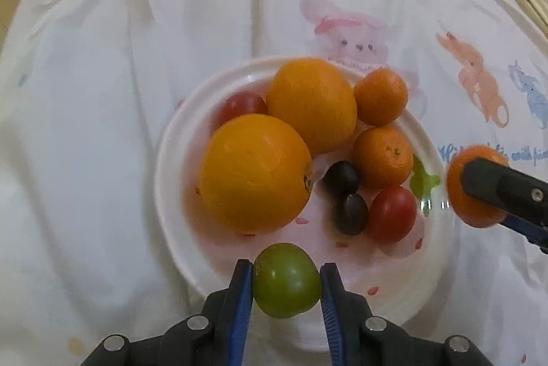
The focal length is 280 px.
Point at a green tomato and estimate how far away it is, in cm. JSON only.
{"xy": [287, 286], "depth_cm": 10.6}
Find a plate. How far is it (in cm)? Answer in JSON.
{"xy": [396, 277], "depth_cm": 16.8}
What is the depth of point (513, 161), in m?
0.239
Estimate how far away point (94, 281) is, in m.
0.124
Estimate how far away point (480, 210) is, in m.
0.111
